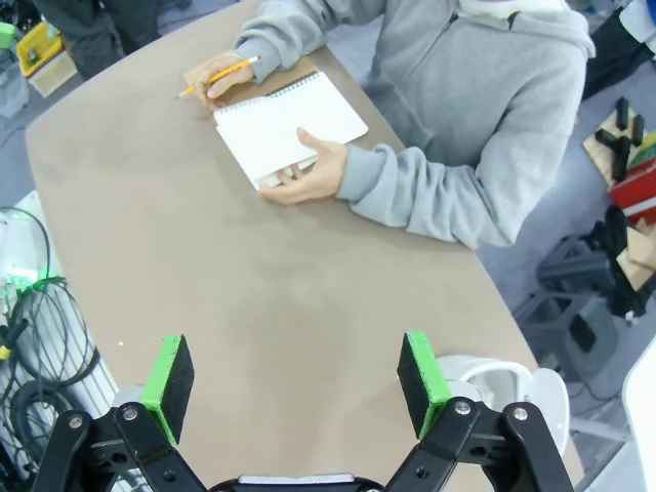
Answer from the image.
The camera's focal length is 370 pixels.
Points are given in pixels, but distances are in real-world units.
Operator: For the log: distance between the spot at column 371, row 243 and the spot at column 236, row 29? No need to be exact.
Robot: Approx. 48 cm.
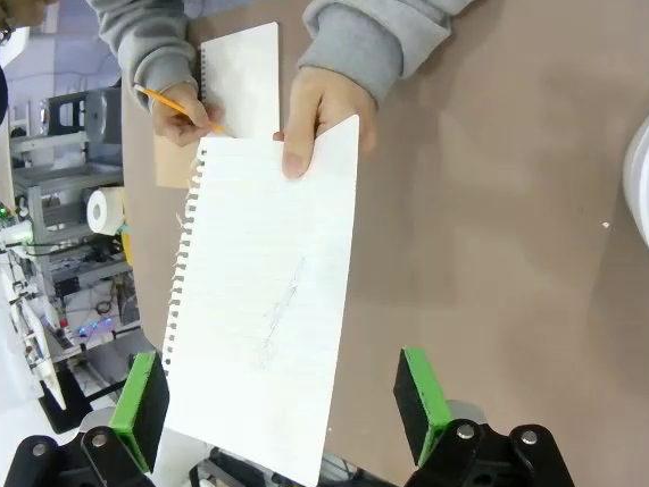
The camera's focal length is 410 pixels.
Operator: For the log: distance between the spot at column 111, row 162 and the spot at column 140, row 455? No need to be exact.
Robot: Approx. 279 cm.
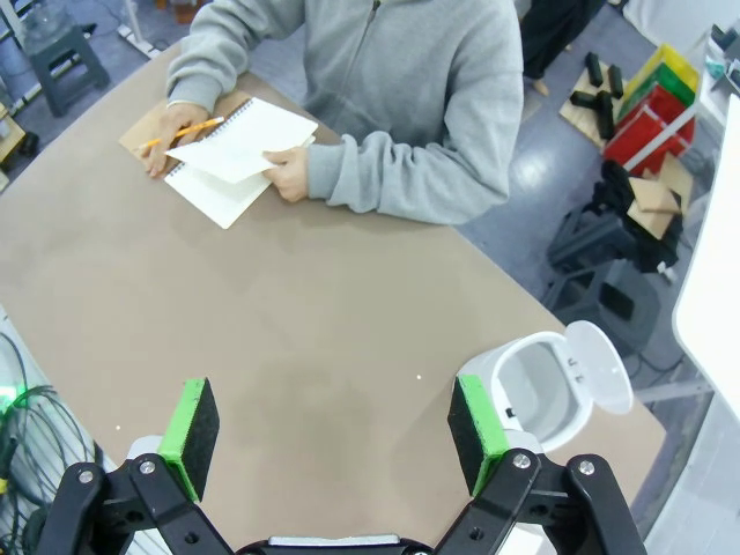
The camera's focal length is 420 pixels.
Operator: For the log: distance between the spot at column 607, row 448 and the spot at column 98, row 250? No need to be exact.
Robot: Approx. 86 cm.
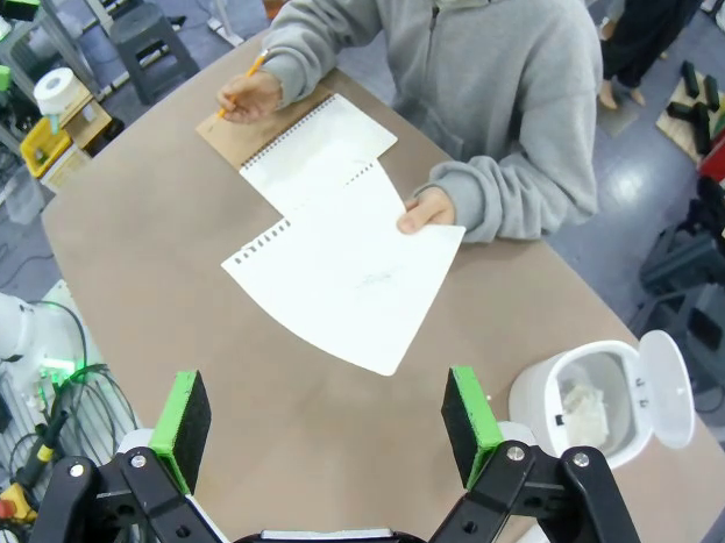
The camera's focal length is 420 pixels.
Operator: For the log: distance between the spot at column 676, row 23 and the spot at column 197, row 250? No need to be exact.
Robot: Approx. 182 cm.
